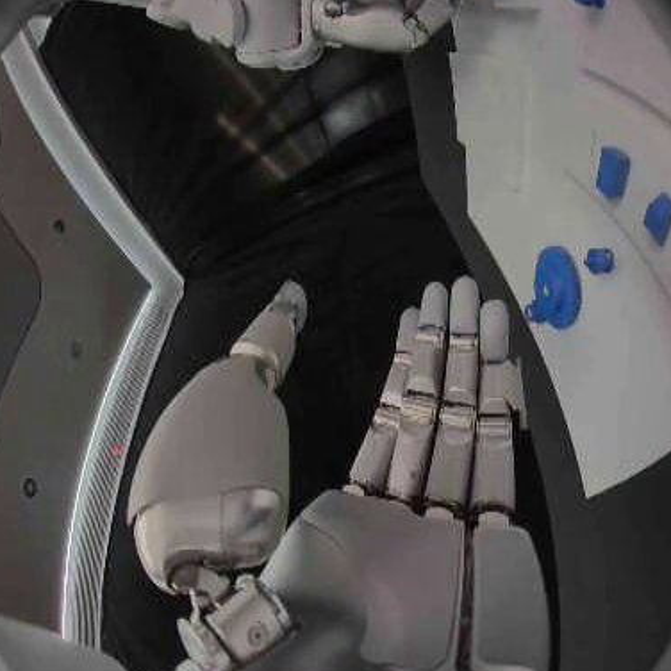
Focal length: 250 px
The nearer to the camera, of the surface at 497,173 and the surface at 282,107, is the surface at 497,173.
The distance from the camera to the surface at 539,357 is 8.9 in.
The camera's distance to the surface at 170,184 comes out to 45.1 in.
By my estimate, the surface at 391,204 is 41.0 in from the camera.
